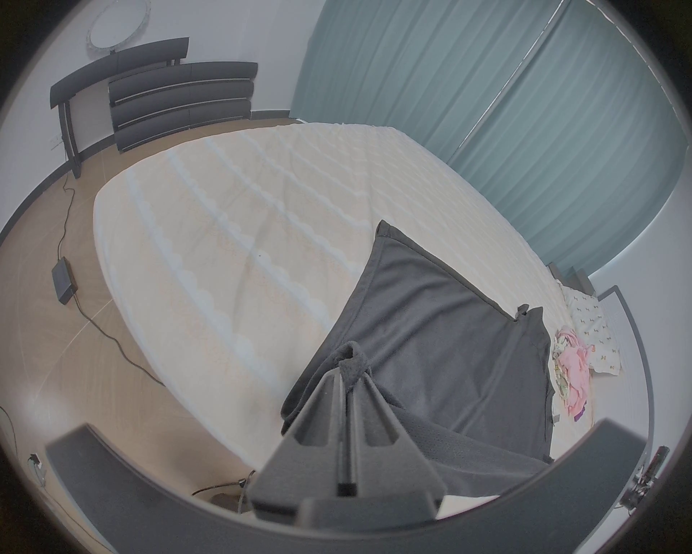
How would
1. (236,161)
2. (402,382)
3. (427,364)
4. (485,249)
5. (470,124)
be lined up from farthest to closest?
(470,124)
(485,249)
(236,161)
(427,364)
(402,382)

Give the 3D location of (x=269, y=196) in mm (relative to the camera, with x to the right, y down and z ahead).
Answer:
(-114, -121, 256)

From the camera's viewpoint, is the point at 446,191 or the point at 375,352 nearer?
the point at 375,352

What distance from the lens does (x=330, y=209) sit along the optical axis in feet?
0.955

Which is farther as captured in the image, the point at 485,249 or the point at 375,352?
the point at 485,249

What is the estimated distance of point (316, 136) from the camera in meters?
0.435

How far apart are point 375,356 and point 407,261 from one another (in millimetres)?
155

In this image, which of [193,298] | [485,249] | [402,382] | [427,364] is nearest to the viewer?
[193,298]

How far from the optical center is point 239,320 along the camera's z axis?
156 millimetres

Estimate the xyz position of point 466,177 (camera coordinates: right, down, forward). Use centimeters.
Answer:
(94.6, -77.6, 119.4)

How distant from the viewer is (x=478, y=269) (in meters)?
0.383

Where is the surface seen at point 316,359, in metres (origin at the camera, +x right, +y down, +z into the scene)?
(-0.026, 0.076, 0.163)

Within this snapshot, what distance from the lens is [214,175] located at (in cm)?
23.2

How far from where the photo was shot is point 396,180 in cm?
46.8

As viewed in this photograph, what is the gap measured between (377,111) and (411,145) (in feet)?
2.620

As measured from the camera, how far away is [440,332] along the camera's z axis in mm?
231

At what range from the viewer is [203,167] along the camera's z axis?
227mm

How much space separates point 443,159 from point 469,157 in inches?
8.23

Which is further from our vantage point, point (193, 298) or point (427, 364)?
point (427, 364)

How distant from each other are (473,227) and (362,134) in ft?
1.714

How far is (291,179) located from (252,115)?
207.5 cm

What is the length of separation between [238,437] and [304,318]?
4.88 inches

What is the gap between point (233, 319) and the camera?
155 millimetres
